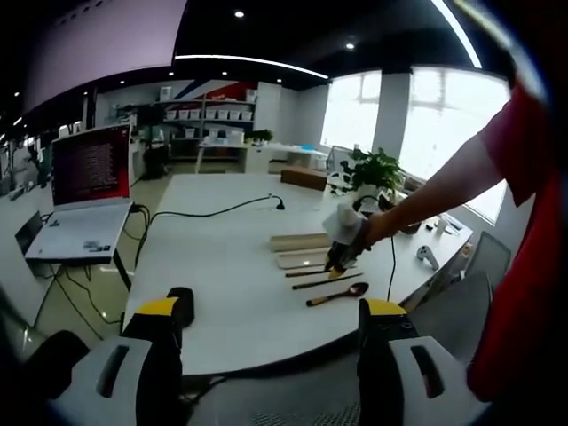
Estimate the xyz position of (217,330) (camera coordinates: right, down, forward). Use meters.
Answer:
(-0.117, 0.222, 0.298)

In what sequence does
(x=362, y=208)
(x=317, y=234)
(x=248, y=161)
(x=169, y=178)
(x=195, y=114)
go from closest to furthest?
(x=317, y=234)
(x=362, y=208)
(x=248, y=161)
(x=169, y=178)
(x=195, y=114)

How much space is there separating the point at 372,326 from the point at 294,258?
46.6 cm

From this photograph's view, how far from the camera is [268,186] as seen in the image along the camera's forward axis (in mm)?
1103

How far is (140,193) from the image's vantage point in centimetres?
275.1

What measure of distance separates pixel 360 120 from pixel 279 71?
10.923 ft

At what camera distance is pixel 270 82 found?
5.088m

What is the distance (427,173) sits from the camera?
79.82 inches

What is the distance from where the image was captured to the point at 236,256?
1.665ft

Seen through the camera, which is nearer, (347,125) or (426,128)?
(426,128)

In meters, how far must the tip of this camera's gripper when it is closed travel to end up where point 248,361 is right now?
0.245

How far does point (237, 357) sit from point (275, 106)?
6.434 m

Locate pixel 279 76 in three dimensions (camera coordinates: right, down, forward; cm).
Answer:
(1.5, -463.5, 505.1)

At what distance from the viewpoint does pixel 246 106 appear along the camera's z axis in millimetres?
5184

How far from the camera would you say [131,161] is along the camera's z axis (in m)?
2.871

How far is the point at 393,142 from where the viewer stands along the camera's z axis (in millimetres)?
2512

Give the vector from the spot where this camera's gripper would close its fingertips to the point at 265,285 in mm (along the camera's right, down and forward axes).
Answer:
(-28, 118, 305)

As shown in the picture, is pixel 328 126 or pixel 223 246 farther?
pixel 328 126

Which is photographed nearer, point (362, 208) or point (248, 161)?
point (362, 208)

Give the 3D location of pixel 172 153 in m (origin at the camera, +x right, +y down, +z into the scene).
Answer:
(-3.311, -1.907, 4.972)

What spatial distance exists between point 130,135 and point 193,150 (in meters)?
5.568

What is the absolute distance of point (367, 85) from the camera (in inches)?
115.61

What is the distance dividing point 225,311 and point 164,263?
0.225 m

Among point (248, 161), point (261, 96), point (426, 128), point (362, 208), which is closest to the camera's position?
point (362, 208)

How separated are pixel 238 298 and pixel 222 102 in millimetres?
6083

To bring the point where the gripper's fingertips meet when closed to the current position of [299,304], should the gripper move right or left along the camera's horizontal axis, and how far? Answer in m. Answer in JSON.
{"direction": "right", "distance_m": 0.049}

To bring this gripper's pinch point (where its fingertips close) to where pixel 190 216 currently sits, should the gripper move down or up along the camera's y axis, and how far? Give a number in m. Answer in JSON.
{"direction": "up", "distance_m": 0.047}
